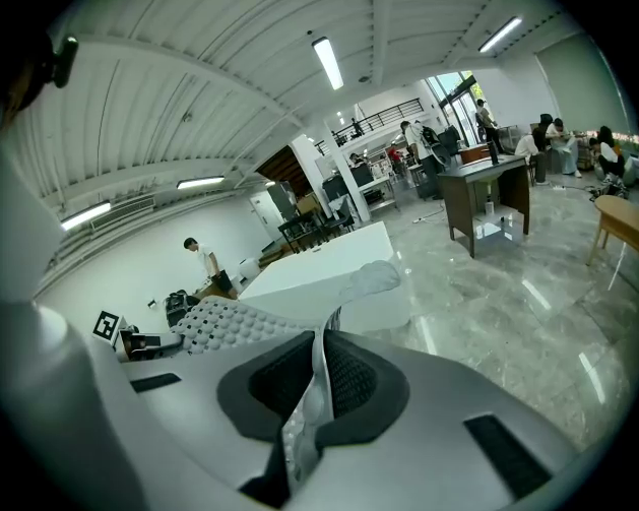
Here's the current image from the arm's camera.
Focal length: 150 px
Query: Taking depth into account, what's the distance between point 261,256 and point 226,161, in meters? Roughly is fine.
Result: 3.0 m
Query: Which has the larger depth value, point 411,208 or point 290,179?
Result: point 290,179
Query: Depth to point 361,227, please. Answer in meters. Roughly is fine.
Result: 3.3 m
